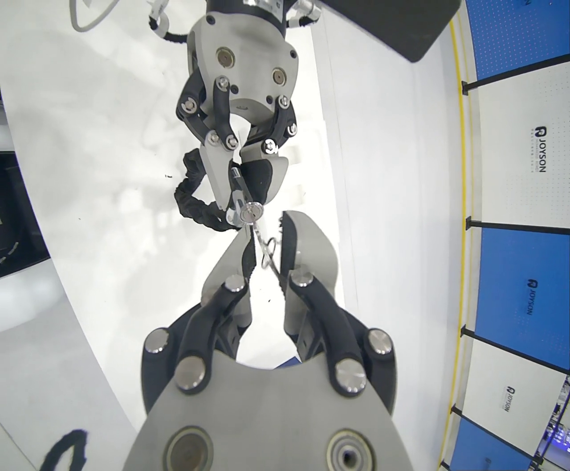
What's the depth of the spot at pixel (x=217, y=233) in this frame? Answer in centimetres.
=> 45.1 cm
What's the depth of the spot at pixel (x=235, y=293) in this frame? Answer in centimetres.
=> 8.4 cm
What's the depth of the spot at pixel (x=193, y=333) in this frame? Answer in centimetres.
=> 6.6 cm
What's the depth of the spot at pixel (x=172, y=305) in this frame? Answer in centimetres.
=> 42.6 cm
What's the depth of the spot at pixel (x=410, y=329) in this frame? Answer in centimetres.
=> 204.5 cm
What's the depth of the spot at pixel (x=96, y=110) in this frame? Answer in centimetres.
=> 32.9 cm
